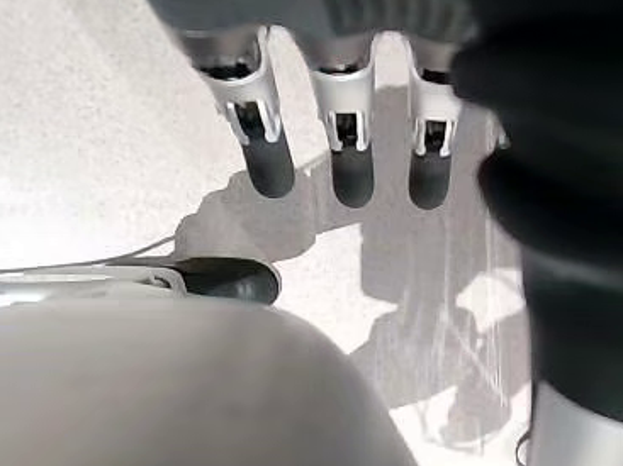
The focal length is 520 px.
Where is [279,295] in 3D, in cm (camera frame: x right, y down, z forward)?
(-3.9, 7.9, 66.5)

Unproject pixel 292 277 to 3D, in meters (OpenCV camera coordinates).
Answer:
(-0.022, 0.056, 0.668)

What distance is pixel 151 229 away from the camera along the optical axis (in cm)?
64.8

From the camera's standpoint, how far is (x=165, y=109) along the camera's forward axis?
659 millimetres

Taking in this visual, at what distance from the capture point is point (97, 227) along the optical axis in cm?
63.9

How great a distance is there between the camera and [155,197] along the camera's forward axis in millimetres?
651

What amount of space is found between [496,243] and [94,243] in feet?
1.63

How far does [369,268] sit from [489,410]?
10.66 inches

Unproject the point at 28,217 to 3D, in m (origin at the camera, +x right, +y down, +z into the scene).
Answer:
(-0.298, -0.009, 0.628)

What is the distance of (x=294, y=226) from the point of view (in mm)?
672

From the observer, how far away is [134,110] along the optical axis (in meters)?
0.65

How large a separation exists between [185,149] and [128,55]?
0.355 feet

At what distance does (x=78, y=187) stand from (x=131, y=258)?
8.9 centimetres

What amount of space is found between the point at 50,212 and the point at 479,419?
1.927 feet

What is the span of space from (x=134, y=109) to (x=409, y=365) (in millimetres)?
444

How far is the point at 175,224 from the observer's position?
0.65m

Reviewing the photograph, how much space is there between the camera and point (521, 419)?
69.2 cm

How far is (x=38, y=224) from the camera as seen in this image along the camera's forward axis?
629 mm
